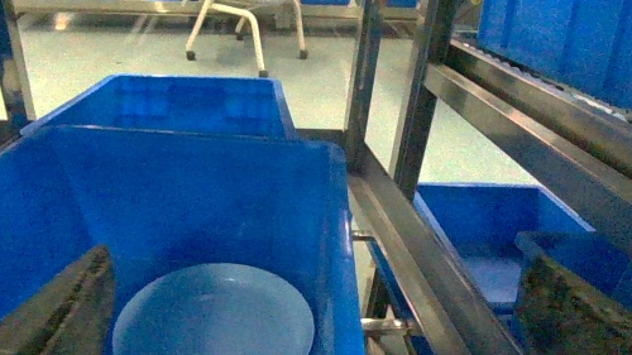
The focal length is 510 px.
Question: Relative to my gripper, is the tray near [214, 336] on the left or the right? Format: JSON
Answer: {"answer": "left"}

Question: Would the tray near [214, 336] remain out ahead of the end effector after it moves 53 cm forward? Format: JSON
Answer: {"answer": false}

